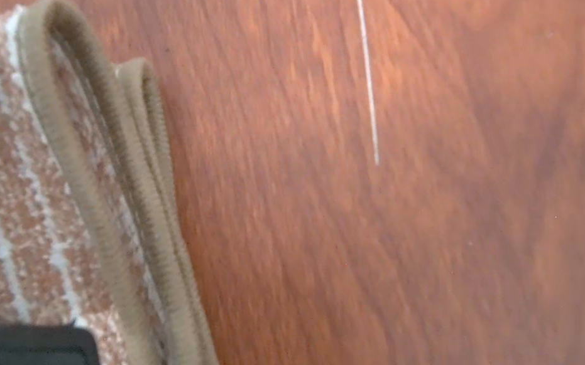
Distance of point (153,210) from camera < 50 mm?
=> No
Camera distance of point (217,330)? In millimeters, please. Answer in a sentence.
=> In camera coordinates, point (217,330) has a depth of 111 mm.
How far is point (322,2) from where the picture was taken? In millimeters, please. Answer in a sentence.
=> Point (322,2) appears at a camera distance of 122 mm.
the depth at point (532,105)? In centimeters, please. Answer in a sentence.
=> Looking through the camera, point (532,105) is about 12 cm away.
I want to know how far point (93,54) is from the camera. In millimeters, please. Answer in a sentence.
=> Point (93,54) is at a depth of 91 mm.
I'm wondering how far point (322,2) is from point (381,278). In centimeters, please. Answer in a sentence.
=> Going straight from point (381,278) to point (322,2) covers 7 cm.
